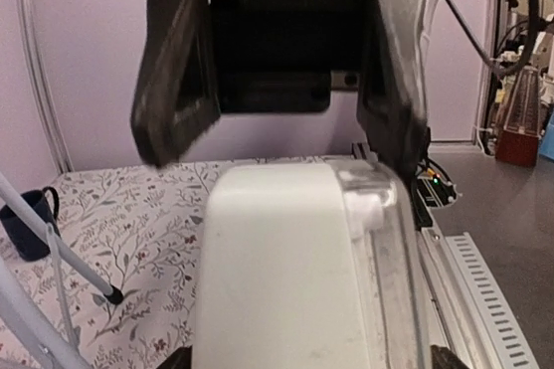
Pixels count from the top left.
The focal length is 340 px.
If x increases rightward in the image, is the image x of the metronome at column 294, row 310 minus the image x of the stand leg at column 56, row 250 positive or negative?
Positive.
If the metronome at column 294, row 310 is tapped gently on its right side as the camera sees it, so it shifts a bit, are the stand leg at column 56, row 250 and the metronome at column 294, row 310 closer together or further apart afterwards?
Closer together.
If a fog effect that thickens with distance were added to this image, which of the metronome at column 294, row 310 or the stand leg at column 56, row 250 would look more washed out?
The stand leg.
